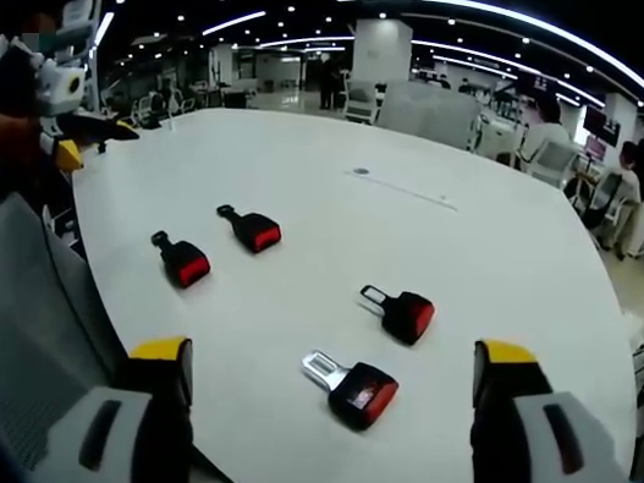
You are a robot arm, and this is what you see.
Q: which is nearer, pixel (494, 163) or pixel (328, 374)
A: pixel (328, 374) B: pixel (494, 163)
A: A
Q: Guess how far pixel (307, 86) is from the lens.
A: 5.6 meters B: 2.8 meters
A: A
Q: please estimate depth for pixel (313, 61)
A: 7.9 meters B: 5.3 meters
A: B
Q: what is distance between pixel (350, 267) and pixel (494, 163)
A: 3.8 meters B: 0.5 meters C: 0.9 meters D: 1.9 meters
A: C
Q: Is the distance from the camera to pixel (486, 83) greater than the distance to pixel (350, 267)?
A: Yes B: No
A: A
